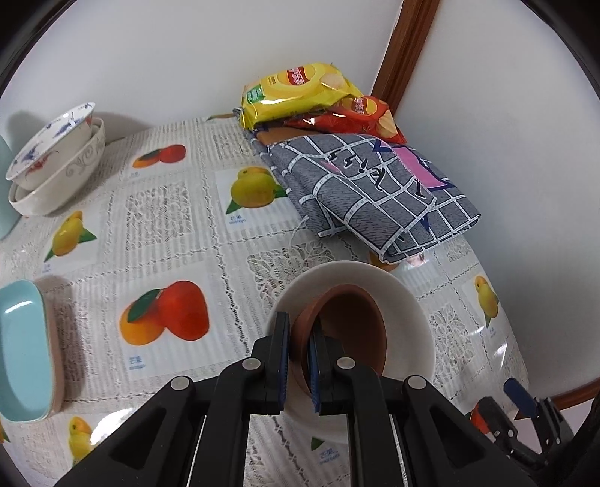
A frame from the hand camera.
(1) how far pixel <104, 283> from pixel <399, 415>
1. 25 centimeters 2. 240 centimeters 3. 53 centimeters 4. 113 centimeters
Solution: 1
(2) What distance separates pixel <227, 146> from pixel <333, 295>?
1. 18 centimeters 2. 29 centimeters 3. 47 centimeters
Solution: 2
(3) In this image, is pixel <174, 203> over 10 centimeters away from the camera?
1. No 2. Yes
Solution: 2
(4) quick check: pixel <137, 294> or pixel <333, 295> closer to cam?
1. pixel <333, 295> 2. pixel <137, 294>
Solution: 1
